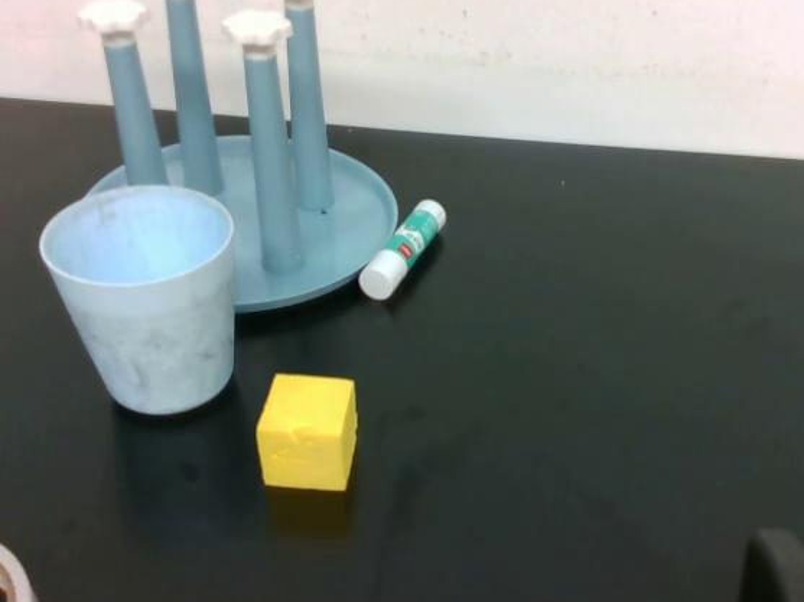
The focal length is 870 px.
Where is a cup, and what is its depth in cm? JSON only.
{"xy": [142, 301], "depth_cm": 34.3}
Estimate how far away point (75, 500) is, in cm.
35.2
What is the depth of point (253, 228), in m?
0.501
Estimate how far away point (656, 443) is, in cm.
39.4
